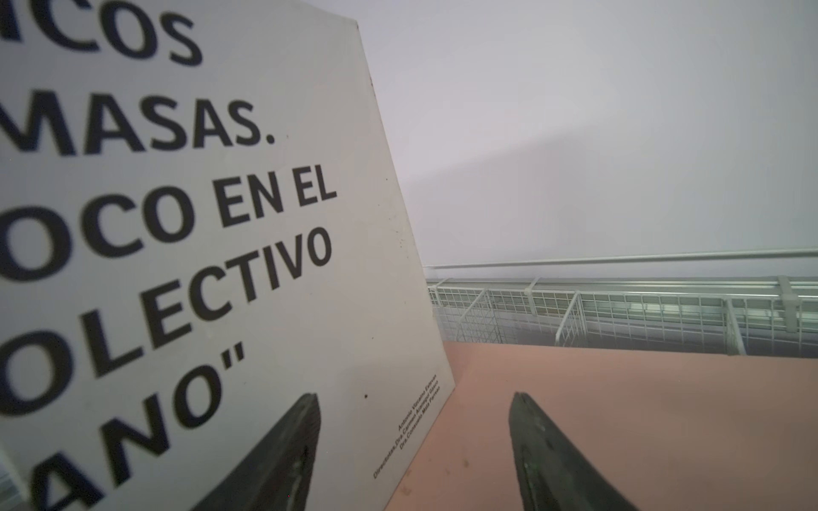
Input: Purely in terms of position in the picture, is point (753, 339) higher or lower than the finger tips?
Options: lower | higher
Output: higher
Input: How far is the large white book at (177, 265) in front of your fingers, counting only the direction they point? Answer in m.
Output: 0.020 m
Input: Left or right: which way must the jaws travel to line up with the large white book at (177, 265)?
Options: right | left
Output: left
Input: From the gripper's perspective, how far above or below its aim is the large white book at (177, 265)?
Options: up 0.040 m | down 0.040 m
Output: up 0.040 m
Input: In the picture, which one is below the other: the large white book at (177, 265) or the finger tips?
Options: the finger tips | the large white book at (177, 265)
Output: the finger tips
